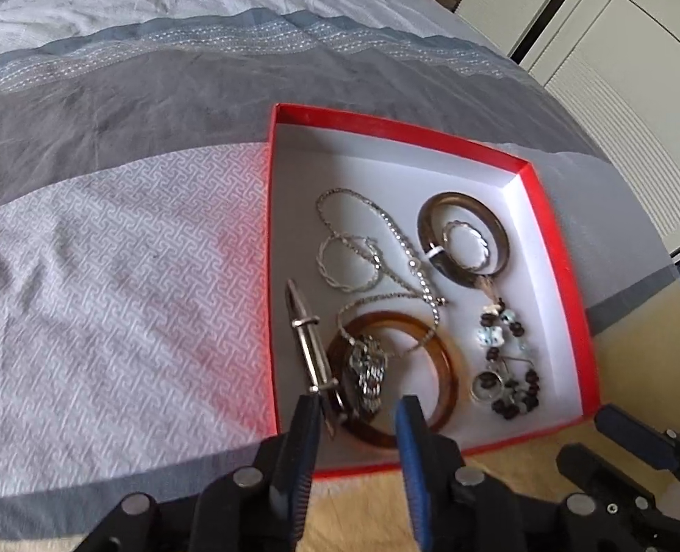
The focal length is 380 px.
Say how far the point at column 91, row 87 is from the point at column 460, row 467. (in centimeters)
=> 35.7 cm
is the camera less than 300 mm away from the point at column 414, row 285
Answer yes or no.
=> Yes
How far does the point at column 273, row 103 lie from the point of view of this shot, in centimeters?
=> 27.1 cm
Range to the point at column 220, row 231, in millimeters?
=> 203 mm
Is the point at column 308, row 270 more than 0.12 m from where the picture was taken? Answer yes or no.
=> Yes
